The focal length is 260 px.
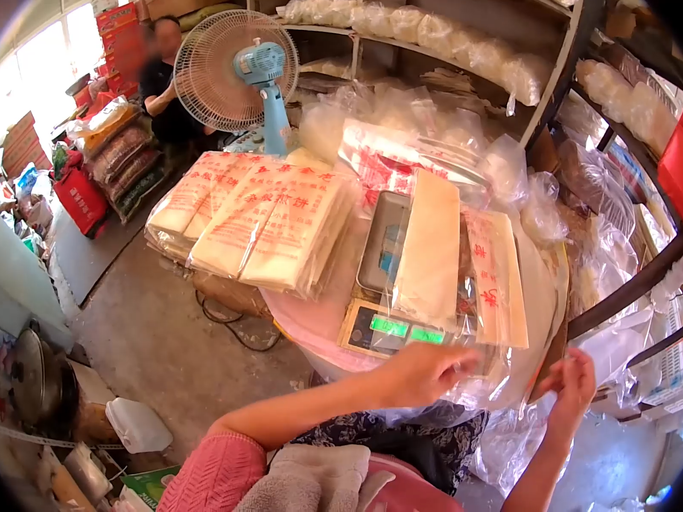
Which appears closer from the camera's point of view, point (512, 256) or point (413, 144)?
point (512, 256)

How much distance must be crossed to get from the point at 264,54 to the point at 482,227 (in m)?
0.664

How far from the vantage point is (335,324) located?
1.651 ft

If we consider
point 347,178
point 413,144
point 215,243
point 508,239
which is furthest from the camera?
point 413,144

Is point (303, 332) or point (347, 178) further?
point (347, 178)

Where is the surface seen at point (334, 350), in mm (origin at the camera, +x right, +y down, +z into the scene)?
(-13, 180, 478)

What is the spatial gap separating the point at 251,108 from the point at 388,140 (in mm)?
437

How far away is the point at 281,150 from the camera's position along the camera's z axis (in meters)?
0.742

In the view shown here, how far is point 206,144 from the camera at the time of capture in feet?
4.667

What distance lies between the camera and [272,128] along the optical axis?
2.272ft

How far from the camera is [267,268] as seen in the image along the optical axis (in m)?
0.409

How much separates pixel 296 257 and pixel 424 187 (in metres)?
0.287

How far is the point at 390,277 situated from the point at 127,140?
1582mm

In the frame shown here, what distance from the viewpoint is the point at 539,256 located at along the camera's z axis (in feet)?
2.035

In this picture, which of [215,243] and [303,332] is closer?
[215,243]

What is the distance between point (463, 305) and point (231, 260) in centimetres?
39.4

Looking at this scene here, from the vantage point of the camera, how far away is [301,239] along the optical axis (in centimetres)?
43.0

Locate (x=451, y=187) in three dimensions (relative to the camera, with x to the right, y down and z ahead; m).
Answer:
(0.236, -0.149, 0.519)

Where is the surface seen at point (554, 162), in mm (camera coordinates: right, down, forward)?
(894, -399, 780)

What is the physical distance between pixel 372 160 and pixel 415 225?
31.7 centimetres

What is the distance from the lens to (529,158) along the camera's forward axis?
1.031 metres

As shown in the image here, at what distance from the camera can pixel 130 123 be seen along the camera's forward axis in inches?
39.65

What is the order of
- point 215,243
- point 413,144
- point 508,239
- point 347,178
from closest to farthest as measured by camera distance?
point 215,243 < point 508,239 < point 347,178 < point 413,144
